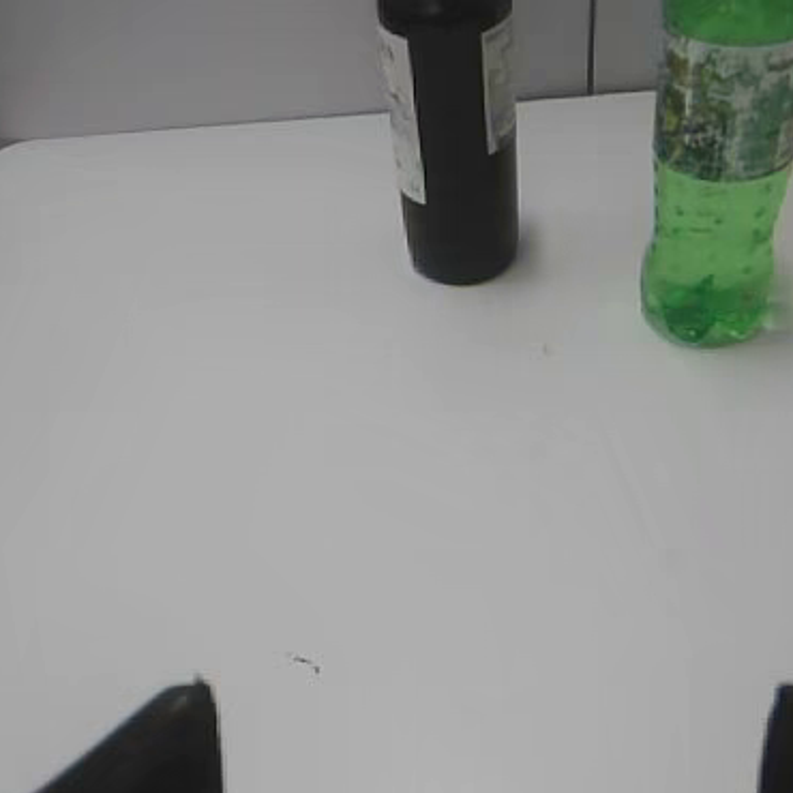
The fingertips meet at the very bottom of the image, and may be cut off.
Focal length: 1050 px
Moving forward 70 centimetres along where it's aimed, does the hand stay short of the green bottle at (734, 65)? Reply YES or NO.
NO

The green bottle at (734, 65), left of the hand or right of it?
right

